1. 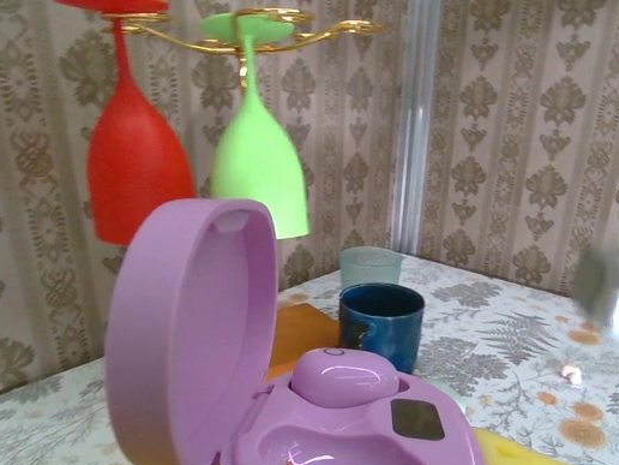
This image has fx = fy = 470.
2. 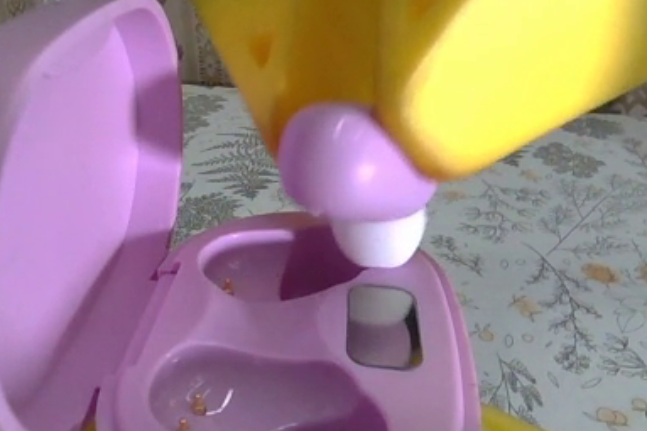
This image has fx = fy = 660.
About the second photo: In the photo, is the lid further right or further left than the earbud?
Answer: left
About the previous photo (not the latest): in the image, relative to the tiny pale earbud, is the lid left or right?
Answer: left
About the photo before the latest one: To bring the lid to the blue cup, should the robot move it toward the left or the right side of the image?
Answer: right
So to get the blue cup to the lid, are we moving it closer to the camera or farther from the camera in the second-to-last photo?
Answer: closer
